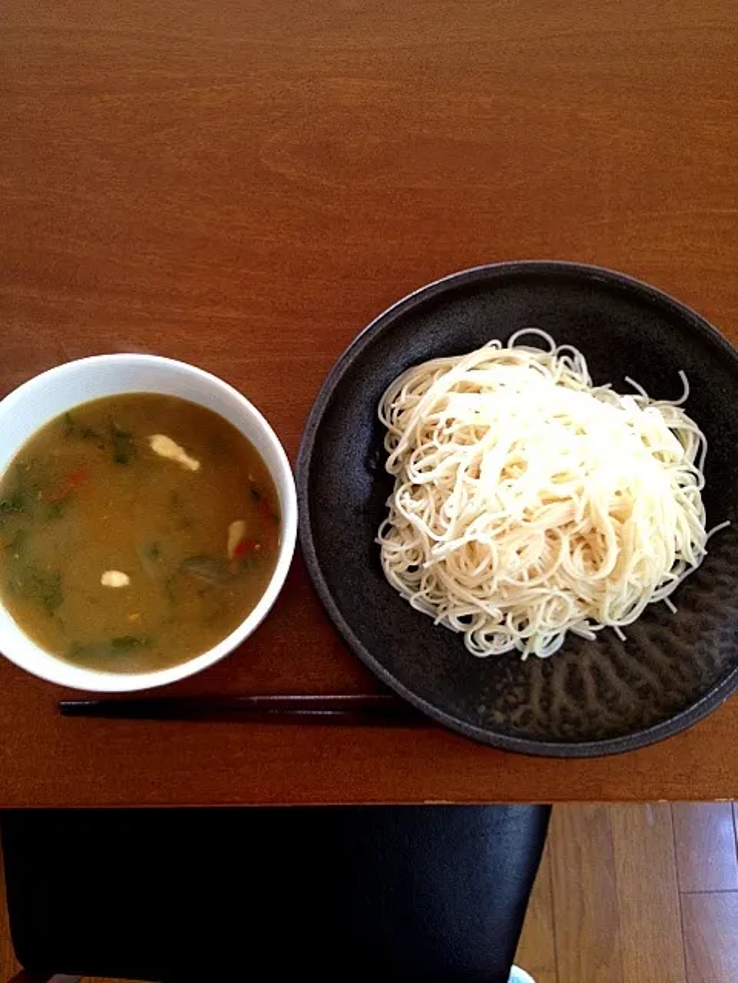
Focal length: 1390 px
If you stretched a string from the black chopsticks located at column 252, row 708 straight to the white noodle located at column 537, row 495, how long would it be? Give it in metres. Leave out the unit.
0.184
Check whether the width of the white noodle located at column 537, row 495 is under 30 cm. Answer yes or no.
Yes.
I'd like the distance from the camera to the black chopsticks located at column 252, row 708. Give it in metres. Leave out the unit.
0.711
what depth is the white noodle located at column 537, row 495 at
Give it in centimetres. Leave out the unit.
72.7
